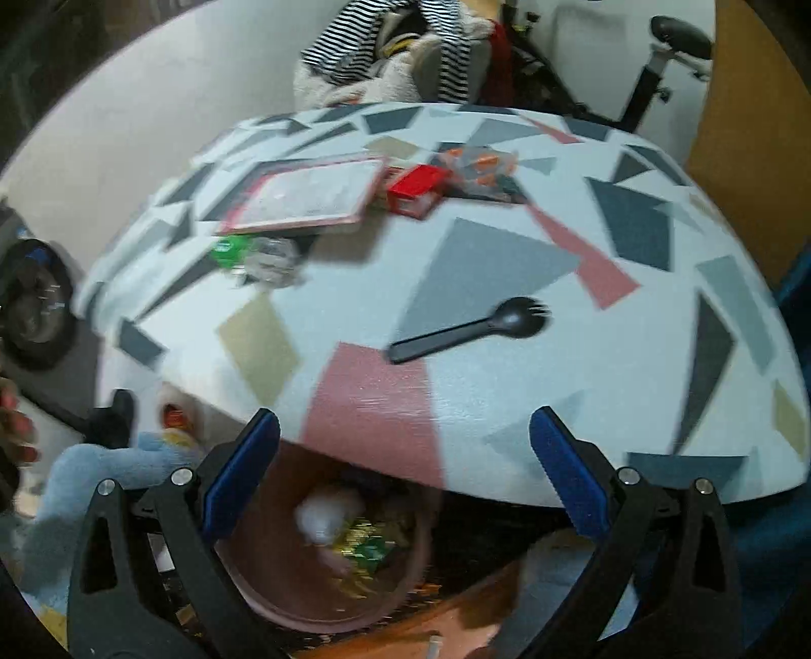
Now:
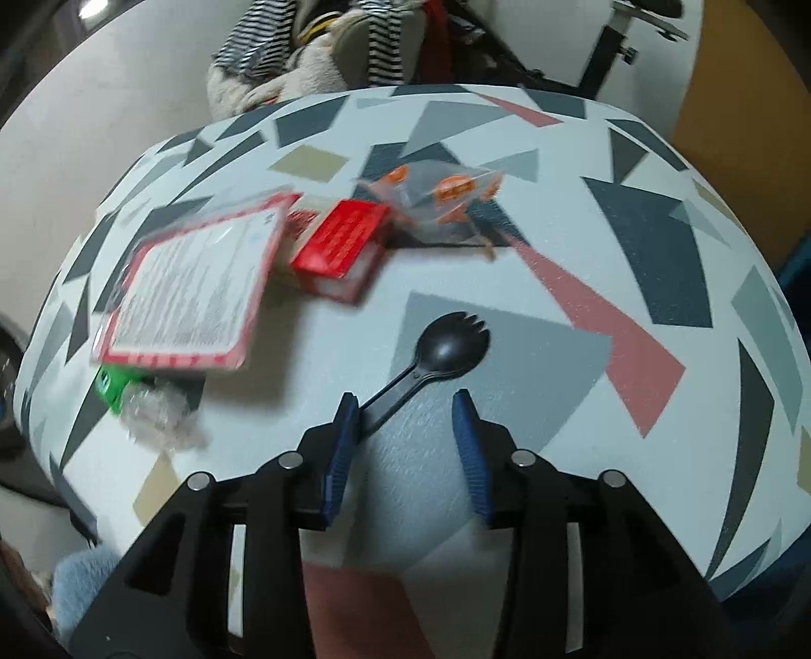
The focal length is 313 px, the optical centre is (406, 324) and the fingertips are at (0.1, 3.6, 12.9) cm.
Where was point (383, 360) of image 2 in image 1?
[434, 245]
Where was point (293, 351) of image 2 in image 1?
[378, 238]
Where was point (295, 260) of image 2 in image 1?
[390, 188]
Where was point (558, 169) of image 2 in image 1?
[568, 170]
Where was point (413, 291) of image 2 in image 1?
[458, 217]
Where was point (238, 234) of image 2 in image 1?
[352, 169]
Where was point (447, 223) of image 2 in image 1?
[483, 185]
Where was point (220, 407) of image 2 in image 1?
[320, 263]
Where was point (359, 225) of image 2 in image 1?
[430, 176]
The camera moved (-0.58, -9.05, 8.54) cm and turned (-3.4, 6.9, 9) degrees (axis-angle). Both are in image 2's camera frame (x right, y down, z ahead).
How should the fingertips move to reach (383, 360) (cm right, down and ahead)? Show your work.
Same point in image 1: (434, 245)
Lens distortion: small
With the camera's turn undone = (434, 245) rotated by (3.4, -6.9, -9) degrees = (382, 225)
Disparity in y = 225 - 360 = -135 px
Pixels from centre = 225 - 324 = -99 px
Depth = (focal length * move down - pixels from centre * move ahead) / disparity = (313 * (-9.05) - (-99) * 8.54) / (-135) = (-2832.65 - (-845.46)) / (-135) = -1987.19 / (-135) = 14.7 cm
Right of the camera = (x - centre x) * depth / focal length = (383 - 406) * 14.7 / 313 = -1.1 cm
Down from the camera = (y - centre y) * depth / focal length = (360 - 324) * 14.7 / 313 = 1.7 cm
From the fingertips = (right, down, depth) - fingertips = (-1.1, 1.7, 14.7) - (0.1, 3.6, 12.9) = (-1.2, -1.9, 1.8) cm
Between the fingers? no
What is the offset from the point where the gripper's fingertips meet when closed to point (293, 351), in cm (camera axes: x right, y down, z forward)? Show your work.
Same point in image 1: (378, 238)
Lens distortion: small
With the camera's turn undone = (378, 238) rotated by (3.4, -6.9, -9) degrees = (323, 224)
Disparity in y = 224 - 351 = -127 px
Pixels from centre = 224 - 324 = -100 px
Depth = (focal length * move down - pixels from centre * move ahead) / disparity = (313 * (-9.05) - (-100) * 8.54) / (-127) = (-2832.65 - (-854)) / (-127) = -1978.65 / (-127) = 15.6 cm
Right of the camera ~ -5.9 cm
Down from the camera ~ 1.4 cm
From the fingertips = (right, down, depth) - fingertips = (-5.9, 1.4, 15.6) - (0.1, 3.6, 12.9) = (-6.0, -2.2, 2.7) cm
Between the fingers? no
